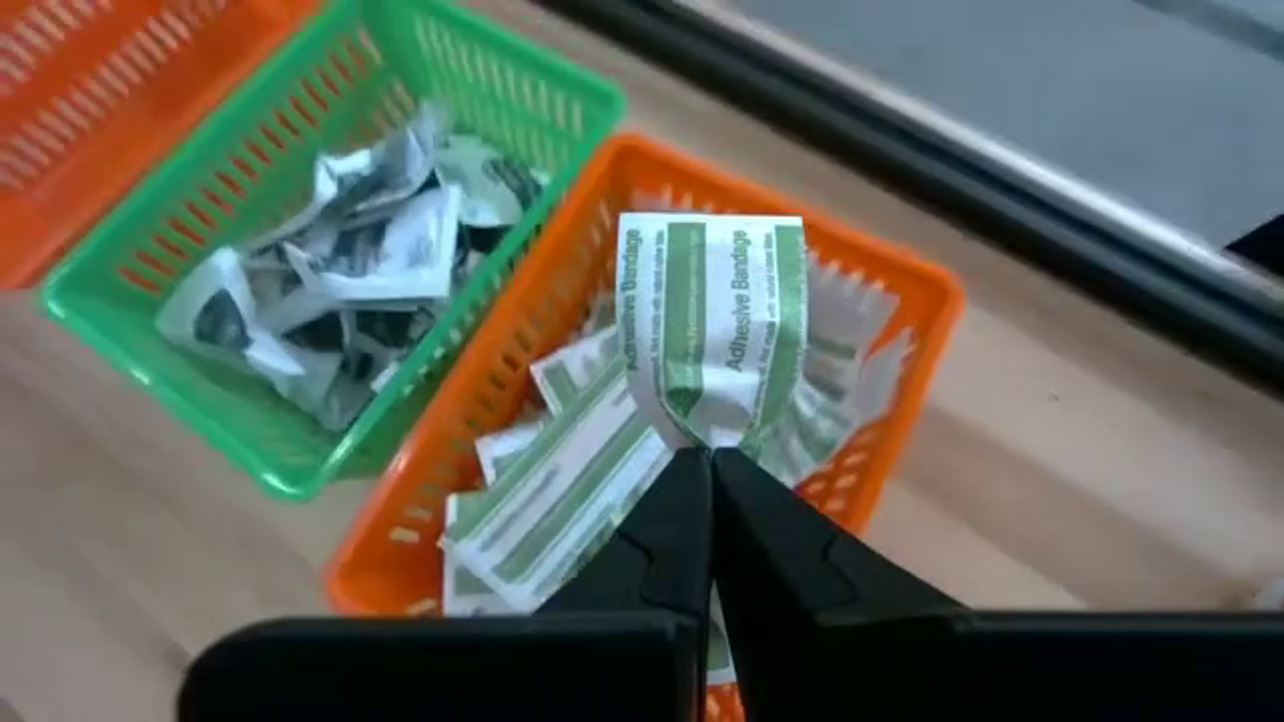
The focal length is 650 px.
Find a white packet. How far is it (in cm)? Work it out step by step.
Position in the image: (382, 259)
Edges: (287, 249), (453, 242)
Size in the image = √((453 - 287)² + (249 - 242)²) = 166 px
Real size ≈ 5.0 cm
Distance from the camera = focal length · real size / size in the image = 650 · 5.0 / 166 = 19.6 cm
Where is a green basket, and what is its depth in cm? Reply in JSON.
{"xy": [390, 53], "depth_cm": 24.1}
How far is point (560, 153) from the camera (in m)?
0.237
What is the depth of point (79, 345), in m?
0.244
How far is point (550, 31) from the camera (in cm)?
27.8
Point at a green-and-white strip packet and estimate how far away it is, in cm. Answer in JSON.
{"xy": [524, 540], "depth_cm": 16.4}
